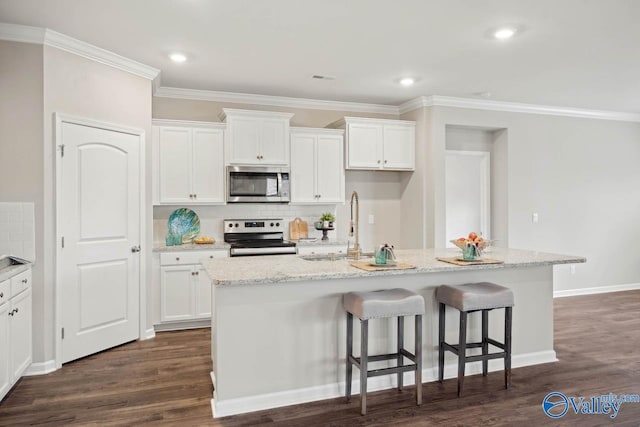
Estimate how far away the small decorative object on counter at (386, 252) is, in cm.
301.4
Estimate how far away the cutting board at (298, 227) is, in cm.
541.0
